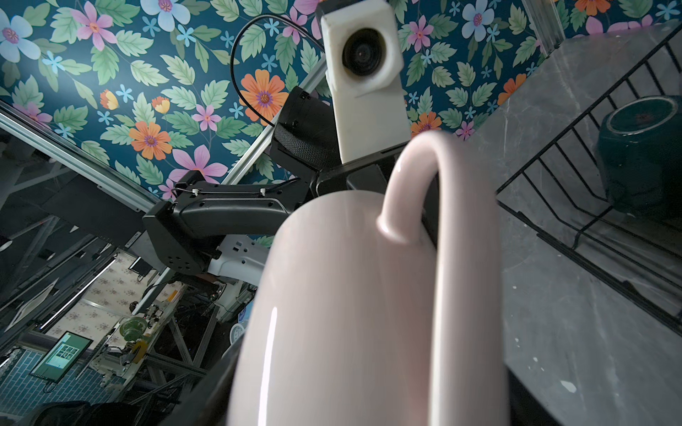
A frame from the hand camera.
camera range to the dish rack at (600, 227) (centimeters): 32
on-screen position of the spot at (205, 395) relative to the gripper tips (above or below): below
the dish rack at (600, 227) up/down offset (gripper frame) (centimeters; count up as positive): -8
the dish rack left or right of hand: right
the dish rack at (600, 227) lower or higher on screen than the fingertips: higher
